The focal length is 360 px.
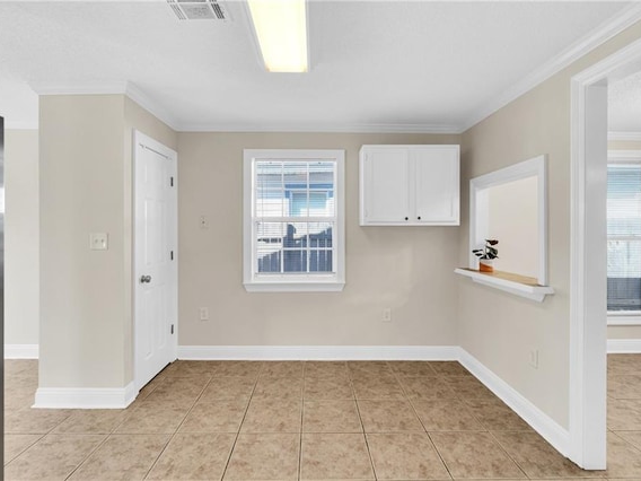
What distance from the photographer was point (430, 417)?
2638 millimetres

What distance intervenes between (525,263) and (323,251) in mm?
2114

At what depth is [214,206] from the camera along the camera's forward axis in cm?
380

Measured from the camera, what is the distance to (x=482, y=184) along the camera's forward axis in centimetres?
335

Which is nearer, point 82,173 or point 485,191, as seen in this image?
point 82,173

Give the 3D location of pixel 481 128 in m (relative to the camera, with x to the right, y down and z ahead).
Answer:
(1.51, -1.06, 3.39)

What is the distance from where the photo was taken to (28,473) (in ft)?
6.62

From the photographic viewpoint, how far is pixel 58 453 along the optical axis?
2205mm

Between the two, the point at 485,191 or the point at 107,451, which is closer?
the point at 107,451

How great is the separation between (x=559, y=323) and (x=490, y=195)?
1861 millimetres

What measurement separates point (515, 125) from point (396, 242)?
5.06ft

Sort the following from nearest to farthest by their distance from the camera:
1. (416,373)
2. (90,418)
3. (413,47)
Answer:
(413,47), (90,418), (416,373)

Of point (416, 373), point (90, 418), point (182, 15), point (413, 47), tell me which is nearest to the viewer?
point (182, 15)

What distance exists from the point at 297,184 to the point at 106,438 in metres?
2.70

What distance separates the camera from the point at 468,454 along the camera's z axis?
2207mm

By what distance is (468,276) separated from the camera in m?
3.47

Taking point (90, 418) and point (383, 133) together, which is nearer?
point (90, 418)

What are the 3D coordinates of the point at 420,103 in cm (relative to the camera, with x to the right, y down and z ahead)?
(88, -120, 316)

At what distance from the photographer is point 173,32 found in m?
2.01

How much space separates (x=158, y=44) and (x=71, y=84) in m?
1.04

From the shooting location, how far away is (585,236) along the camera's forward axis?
2.08 m

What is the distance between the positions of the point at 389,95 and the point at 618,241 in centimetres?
336

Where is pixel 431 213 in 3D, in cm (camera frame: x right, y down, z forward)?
(109, -26, 353)
